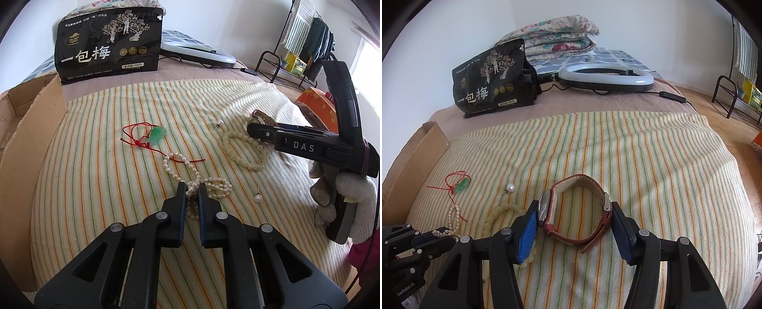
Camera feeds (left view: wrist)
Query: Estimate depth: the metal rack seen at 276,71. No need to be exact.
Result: 132 cm
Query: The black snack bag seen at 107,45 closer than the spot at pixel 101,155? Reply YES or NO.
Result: NO
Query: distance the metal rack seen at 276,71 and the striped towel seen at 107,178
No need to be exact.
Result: 187 cm
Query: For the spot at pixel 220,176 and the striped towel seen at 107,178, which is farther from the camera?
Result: the spot at pixel 220,176
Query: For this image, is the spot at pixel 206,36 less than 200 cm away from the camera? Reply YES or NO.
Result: YES
